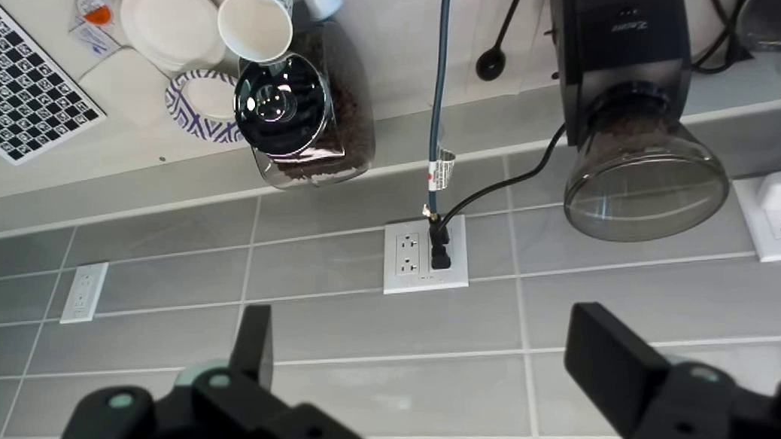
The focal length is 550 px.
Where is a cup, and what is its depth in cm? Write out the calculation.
Pixel: (257, 7)
Endpoints: (217, 24), (291, 24)
Apparent size = 291 − 217 = 74 px
Physical size ≈ 9.0 cm
Depth = focal length × physical size ÷ apparent size = 550 × 9.0 ÷ 74 = 66.9 cm
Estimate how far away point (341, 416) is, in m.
0.699
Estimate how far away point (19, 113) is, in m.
0.958
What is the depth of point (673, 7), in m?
0.528
